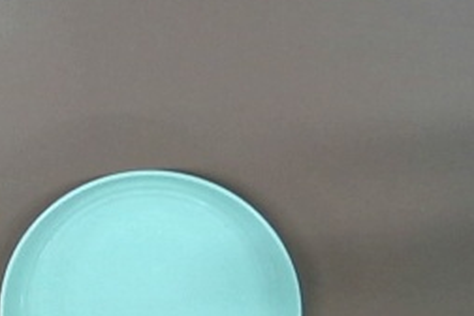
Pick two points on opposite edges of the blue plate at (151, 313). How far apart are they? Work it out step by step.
Actual size: about 19.7 cm
Edges: (0, 314), (300, 314)
Apparent size = 300 - 0 = 300 px
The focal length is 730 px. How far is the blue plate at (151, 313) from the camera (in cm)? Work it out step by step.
Depth = focal length * actual size / apparent size = 730 * 19.7 / 300 = 47.9 cm
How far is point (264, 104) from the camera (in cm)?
48.0
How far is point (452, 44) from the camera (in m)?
0.473
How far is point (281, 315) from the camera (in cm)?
48.7
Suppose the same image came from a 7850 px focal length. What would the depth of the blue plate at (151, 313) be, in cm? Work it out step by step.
Depth = focal length * actual size / apparent size = 7850 * 19.7 / 300 = 515.5 cm
